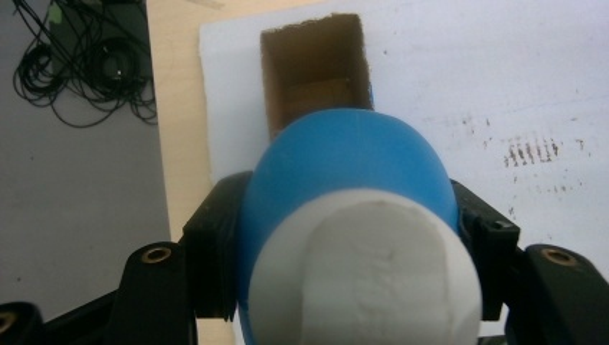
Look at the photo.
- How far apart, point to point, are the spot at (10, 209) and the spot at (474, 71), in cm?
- Close to 166.1 cm.
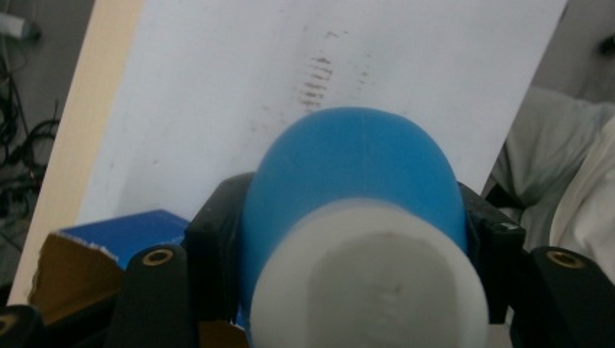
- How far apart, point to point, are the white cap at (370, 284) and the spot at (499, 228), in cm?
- Close to 4.1 cm.
